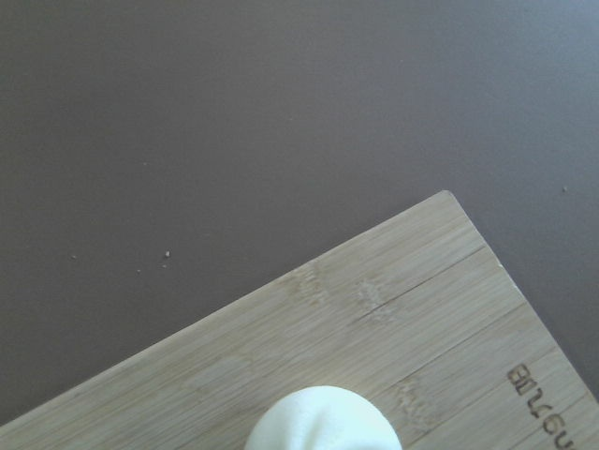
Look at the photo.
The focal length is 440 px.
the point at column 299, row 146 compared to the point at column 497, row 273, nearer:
the point at column 497, row 273
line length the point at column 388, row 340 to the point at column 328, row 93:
5.6 in
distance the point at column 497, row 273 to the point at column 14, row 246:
9.2 in
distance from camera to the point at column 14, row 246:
8.4 in
